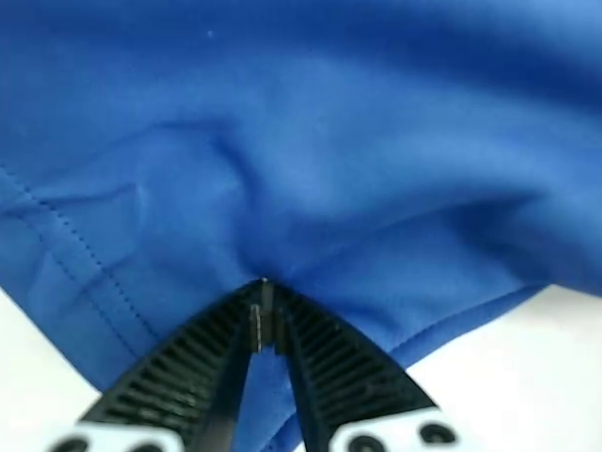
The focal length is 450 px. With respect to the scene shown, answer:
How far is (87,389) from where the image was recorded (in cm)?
13.4

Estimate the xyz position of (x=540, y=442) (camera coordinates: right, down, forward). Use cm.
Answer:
(7.4, 6.6, 13.8)

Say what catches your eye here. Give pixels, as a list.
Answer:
- blue shirt (307, 139)

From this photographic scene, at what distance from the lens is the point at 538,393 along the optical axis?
13.2cm

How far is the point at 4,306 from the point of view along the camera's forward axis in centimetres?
12.5

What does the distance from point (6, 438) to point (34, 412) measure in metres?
0.017

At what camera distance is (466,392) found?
0.433 ft

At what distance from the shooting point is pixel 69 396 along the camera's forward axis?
134 mm

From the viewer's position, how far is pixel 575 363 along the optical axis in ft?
0.419

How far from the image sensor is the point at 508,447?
5.50 inches

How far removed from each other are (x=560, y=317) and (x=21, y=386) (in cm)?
15.6

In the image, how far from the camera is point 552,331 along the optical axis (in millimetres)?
124

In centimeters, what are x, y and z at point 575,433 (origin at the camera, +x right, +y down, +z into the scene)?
(8.3, 6.3, 13.7)
